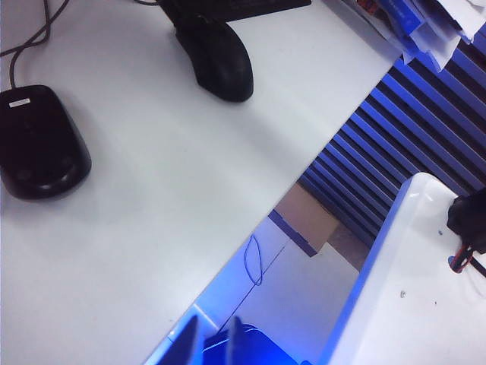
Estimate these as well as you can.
### distance from fingertips to the black mouse near column 44, row 155? Answer in meters.
0.198

